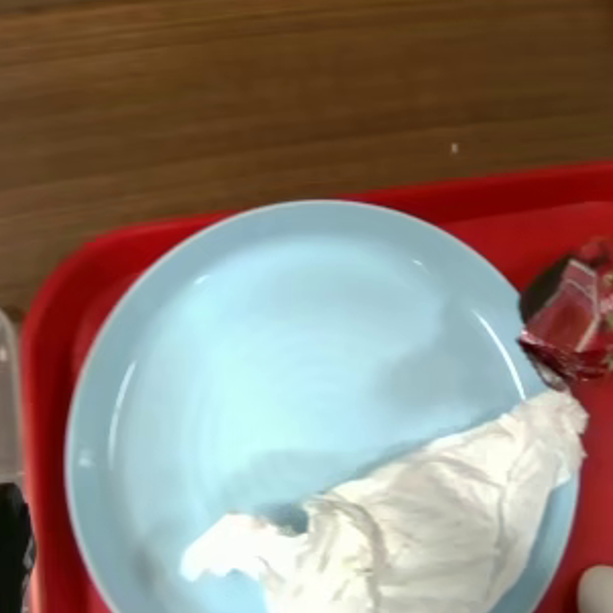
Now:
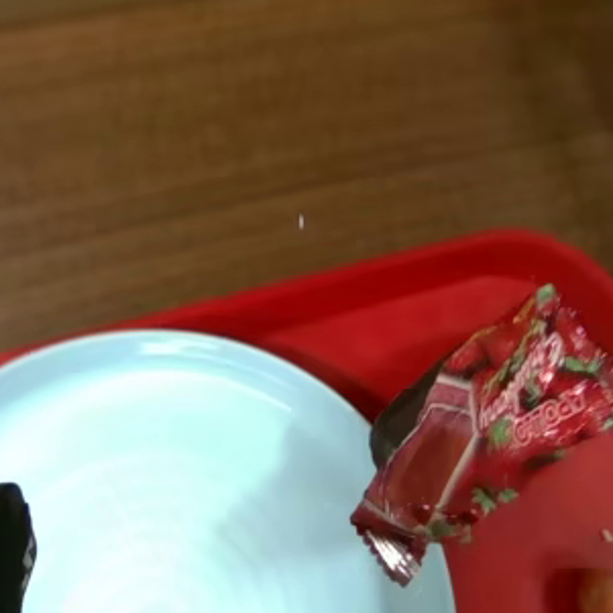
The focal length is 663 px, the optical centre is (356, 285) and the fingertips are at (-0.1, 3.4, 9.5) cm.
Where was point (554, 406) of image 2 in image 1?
out of view
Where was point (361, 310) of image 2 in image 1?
[501, 217]
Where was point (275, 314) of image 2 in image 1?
[438, 208]
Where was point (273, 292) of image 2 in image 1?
[435, 187]
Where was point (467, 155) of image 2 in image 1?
[589, 110]
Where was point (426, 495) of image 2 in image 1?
[565, 344]
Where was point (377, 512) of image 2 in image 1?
[532, 342]
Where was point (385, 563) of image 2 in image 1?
[543, 377]
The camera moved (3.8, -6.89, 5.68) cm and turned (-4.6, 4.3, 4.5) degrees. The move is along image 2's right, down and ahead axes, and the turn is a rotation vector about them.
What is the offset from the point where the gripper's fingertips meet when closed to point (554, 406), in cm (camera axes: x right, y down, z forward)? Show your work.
Same point in image 1: out of view, so can't triangulate
Depth by eye ≈ 24.2 cm
Right of the camera = (x - centre x) × depth / focal length = (554 - 356) × 24.2 / 663 = 7.2 cm
Down from the camera = (y - centre y) × depth / focal length = (406 - 285) × 24.2 / 663 = 4.4 cm
Offset = (right, down, depth) - fingertips = (7.2, 4.4, 24.2) - (-0.1, 3.4, 9.5) = (7.3, 1.0, 14.7) cm
If I closed now, would that point be between the fingertips? no
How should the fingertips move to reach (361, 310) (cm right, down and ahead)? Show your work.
Same point in image 1: (501, 217)
Lens distortion: small
Without the rotation = (501, 217) rotated by (4.6, -4.3, -4.5) degrees = (443, 155)
Shift in y = 155 - 310 = -155 px
Pixels from centre = 155 - 285 = -130 px
Depth = (focal length × move down - pixels from centre × move ahead) / shift = (663 × (-6.89) - (-130) × 5.68) / (-155) = (-4568.07 - (-738.4)) / (-155) = -3829.67 / (-155) = 24.7 cm
Right of the camera = (x - centre x) × depth / focal length = (361 - 356) × 24.7 / 663 = 0.2 cm
Down from the camera = (y - centre y) × depth / focal length = (310 - 285) × 24.7 / 663 = 0.9 cm
Offset = (right, down, depth) - fingertips = (0.2, 0.9, 24.7) - (-0.1, 3.4, 9.5) = (0.3, -2.5, 15.2) cm
If I closed now, would that point be between the fingertips? no
